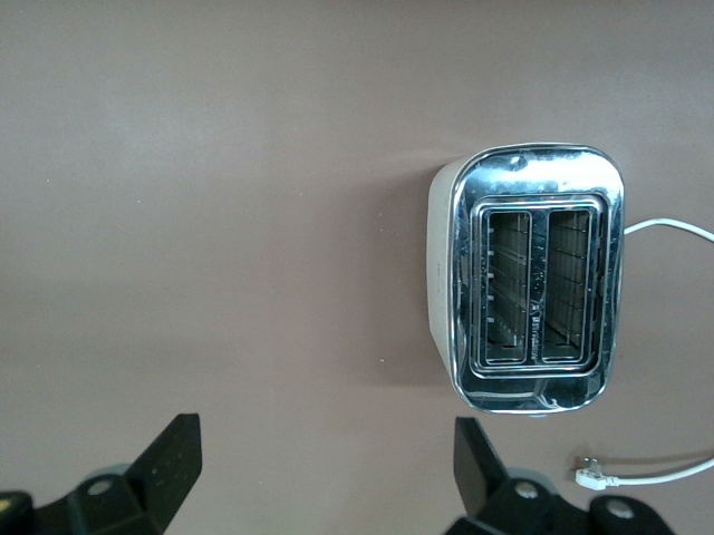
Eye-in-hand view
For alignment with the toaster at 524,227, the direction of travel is right.
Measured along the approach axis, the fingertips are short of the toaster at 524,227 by 23 cm.
